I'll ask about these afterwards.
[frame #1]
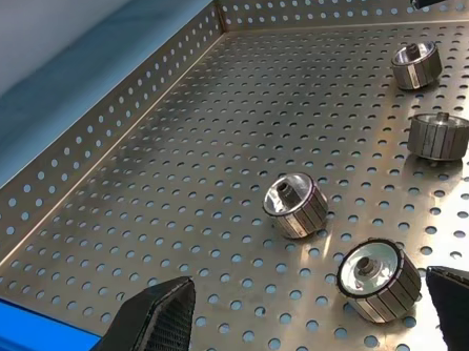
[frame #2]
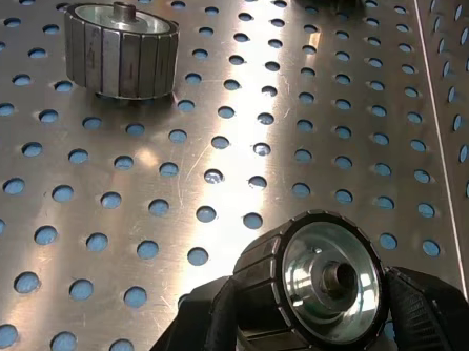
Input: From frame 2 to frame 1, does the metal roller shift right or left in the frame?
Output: right
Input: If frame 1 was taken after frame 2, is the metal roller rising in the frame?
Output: no
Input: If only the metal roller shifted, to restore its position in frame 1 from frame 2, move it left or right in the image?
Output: right
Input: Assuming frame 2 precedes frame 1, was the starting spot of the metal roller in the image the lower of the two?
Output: no
